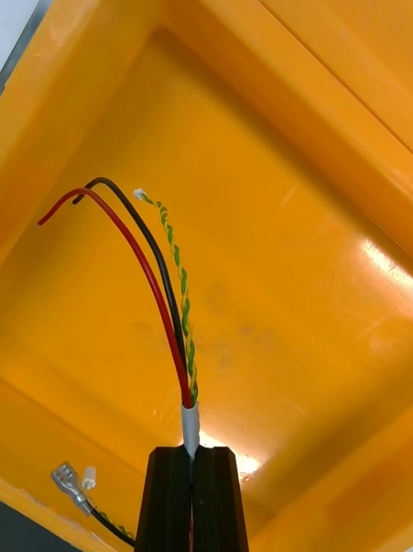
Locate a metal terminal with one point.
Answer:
(68,480)

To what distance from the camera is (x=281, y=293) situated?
251 millimetres

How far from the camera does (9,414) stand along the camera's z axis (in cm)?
25.8

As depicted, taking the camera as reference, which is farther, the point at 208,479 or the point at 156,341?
the point at 156,341

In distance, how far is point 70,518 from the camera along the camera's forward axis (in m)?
0.233

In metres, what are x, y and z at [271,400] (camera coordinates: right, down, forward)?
(0.049, 0.095, 0.275)

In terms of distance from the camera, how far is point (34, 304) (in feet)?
0.839

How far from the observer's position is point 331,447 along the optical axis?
0.288m

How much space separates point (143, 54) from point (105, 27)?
1.94 inches

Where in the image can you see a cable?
[170,292]

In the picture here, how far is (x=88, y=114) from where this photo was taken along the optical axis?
0.208 m

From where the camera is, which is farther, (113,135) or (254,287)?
(254,287)

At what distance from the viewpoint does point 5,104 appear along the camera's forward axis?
0.157 meters

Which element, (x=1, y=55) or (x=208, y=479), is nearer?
(x=208, y=479)

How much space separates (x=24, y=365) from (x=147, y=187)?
0.166 meters

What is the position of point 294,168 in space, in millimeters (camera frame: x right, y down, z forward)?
(55, -67, 228)

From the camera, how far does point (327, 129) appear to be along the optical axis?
16.7 cm

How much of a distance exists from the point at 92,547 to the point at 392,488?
210 millimetres

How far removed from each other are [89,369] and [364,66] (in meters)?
0.251
